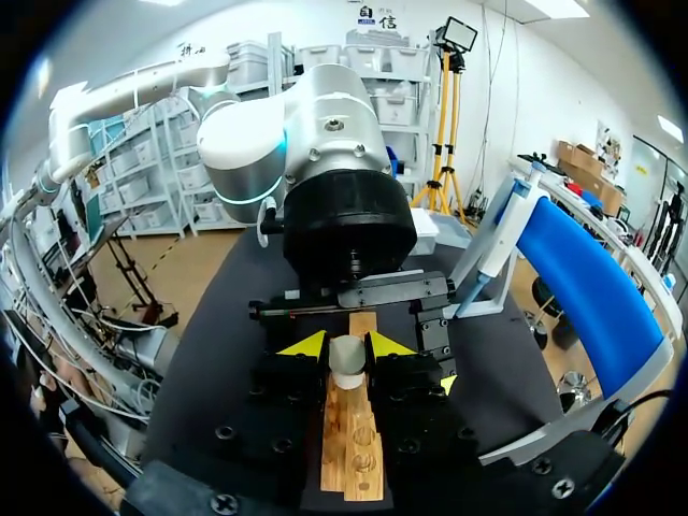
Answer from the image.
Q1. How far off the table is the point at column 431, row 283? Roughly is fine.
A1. 221 millimeters

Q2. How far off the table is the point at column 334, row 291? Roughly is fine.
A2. 216 millimeters

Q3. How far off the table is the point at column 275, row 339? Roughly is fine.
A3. 0 millimeters

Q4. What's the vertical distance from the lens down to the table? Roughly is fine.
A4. 328 millimeters

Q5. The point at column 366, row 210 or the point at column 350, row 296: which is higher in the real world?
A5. the point at column 366, row 210

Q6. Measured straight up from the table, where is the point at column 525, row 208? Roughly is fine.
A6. 252 millimeters

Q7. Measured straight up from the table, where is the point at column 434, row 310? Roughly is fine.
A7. 204 millimeters

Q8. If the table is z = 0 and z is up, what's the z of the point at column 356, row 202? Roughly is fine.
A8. 290 millimeters

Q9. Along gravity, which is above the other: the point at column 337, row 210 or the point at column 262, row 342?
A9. the point at column 337, row 210

